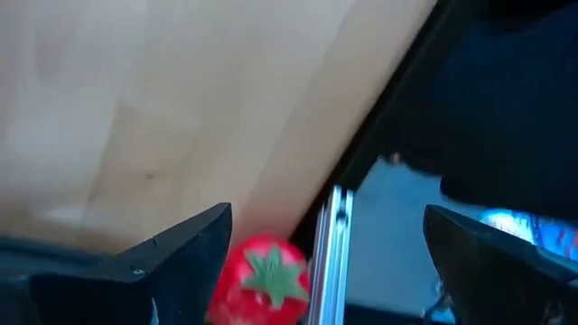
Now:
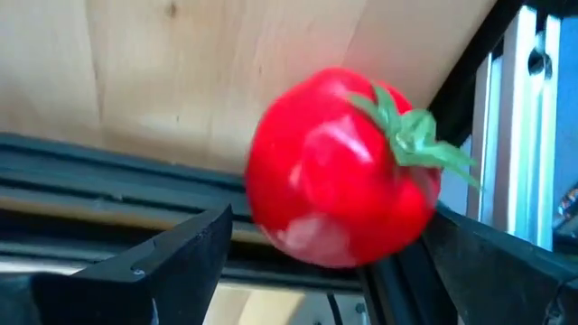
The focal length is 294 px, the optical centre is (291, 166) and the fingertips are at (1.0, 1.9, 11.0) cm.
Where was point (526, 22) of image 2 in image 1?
[337, 194]
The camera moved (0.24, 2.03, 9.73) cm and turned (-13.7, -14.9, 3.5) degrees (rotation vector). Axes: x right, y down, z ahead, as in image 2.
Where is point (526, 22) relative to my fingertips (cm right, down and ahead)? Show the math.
Match in image 1: (337, 194)
Lens distortion: small
With the camera's turn undone = (337, 194) rotated by (13.7, 14.9, -3.5) degrees = (421, 117)
Parallax in x = 421 − 526 = -105 px
Pixels from centre = 421 − 291 = 130 px
Depth = (focal length × move right − pixels from centre × move ahead) ÷ parallax = (294 × 0.24 − 130 × 9.73) ÷ (-105) = (70.56 − 1264.9) ÷ (-105) = -1194.34 ÷ (-105) = 11.4 cm
Right of the camera ≈ 9.3 cm
Down from the camera ≈ -5.6 cm
Offset = (right, down, depth) − fingertips = (9.3, -5.6, 11.4) − (1.0, 1.9, 11.0) = (8.3, -7.5, 0.4) cm
Would the fingertips close on that exact spot? no
